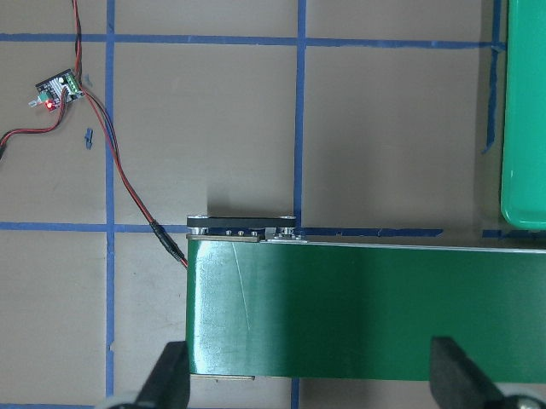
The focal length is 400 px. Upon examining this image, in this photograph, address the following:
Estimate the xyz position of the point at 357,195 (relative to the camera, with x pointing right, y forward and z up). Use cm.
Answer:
(10.4, 50.5, 1.3)

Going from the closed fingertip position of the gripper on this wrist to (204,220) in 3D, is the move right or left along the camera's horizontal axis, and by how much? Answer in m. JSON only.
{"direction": "left", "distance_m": 0.091}

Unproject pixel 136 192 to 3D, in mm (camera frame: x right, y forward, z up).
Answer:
(-176, 504, 17)

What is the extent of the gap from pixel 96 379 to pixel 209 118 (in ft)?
1.21

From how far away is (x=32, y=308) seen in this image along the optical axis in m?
0.51

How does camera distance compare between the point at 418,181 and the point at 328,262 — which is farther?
the point at 418,181

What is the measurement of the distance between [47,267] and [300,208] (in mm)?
334

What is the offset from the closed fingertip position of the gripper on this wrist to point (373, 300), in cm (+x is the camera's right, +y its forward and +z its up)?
(9.5, 27.4, -4.6)

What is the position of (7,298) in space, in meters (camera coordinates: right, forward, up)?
(-0.345, 0.508, -0.120)

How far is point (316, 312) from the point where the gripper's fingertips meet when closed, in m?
0.28

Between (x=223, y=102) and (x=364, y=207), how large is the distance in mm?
224

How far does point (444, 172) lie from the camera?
504 mm

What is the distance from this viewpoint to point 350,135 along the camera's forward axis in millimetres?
502

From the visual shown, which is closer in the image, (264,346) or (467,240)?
(264,346)

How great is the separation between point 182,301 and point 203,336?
8.6 centimetres

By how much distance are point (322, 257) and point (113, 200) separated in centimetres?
27.4

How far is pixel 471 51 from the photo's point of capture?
1.633ft

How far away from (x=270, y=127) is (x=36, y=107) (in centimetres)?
29.7

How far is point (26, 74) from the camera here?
0.50 meters

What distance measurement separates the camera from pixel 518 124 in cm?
50.0

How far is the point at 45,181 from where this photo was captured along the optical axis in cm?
50.2

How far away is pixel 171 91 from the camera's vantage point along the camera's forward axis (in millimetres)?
499

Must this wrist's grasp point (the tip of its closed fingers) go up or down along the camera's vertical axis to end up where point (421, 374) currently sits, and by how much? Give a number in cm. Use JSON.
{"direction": "down", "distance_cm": 12.9}

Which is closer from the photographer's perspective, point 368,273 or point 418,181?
point 368,273

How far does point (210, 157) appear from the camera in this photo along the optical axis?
50.2cm
